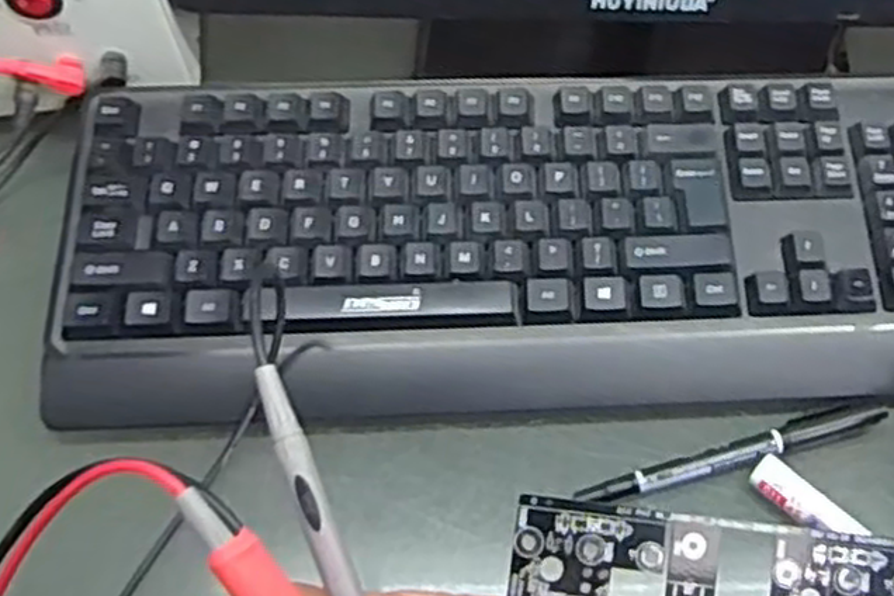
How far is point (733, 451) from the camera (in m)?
0.401
